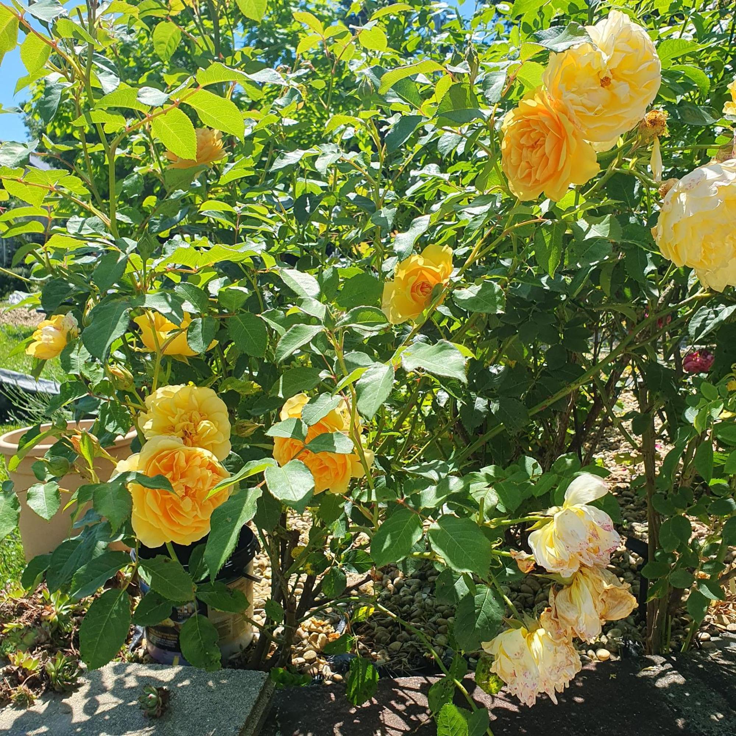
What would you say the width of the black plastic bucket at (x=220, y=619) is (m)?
0.203 metres.
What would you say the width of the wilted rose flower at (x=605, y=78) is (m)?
0.103 metres.
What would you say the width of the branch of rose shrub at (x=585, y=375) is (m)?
0.010 metres.
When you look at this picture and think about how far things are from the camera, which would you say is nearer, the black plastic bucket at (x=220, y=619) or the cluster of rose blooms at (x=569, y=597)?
The cluster of rose blooms.
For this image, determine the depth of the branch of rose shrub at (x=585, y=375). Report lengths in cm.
124.5 centimetres.
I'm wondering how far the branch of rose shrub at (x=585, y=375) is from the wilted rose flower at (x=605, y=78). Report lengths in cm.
44.5 centimetres.
